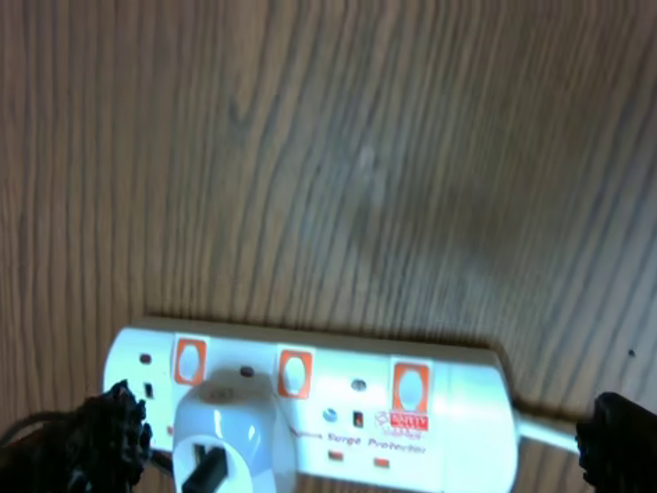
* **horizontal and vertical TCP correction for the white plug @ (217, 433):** left by 6.3 centimetres / down by 7.2 centimetres
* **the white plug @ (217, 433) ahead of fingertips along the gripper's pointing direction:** 6.1 centimetres
